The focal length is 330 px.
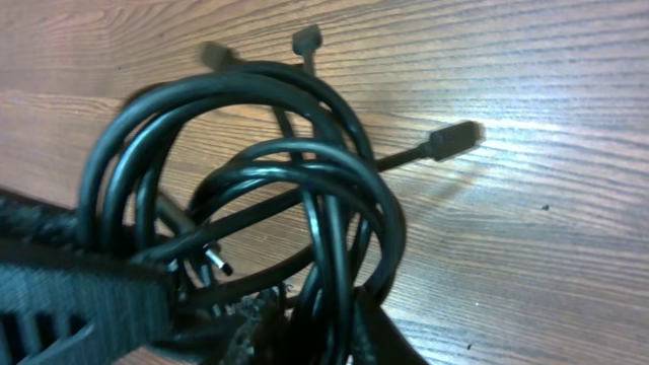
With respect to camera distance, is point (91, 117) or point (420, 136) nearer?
point (420, 136)

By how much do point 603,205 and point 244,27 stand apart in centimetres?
35.5

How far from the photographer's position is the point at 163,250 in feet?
0.239

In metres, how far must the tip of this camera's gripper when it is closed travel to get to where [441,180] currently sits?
0.199

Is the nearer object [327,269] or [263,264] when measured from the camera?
[327,269]

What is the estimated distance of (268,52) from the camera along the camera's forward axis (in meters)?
0.340

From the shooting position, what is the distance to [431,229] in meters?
0.267

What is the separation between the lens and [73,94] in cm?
48.4

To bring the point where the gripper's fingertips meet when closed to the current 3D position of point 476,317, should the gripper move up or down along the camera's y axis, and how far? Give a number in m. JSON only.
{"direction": "down", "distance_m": 0.070}

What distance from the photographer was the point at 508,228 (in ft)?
0.800

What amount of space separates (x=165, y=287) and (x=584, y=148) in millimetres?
271

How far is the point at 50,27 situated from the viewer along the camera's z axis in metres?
0.517

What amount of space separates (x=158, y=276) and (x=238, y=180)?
0.032 metres

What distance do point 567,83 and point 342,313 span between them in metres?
0.246

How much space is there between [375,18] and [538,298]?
0.855 ft

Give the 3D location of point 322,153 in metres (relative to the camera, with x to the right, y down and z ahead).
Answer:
(0.000, -0.007, 0.084)

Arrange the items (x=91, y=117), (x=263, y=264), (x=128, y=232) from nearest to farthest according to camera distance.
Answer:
(x=128, y=232) < (x=263, y=264) < (x=91, y=117)

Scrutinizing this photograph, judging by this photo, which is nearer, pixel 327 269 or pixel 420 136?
pixel 327 269

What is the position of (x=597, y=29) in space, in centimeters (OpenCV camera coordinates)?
(19.2, -10.5, 22.6)

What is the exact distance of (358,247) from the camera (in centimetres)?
9.4

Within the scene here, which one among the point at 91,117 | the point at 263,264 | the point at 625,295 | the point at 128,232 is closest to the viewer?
the point at 128,232

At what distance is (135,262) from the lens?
0.225 feet

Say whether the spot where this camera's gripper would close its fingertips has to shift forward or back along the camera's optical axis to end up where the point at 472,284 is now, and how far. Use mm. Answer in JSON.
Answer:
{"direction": "forward", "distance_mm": 158}

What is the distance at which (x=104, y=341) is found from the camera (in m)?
0.064

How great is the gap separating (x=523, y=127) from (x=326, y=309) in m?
0.226

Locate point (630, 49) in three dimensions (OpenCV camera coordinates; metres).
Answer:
(0.206, -0.088, 0.219)

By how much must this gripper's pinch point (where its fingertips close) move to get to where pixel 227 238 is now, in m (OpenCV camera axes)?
(-0.100, 0.027, 0.256)
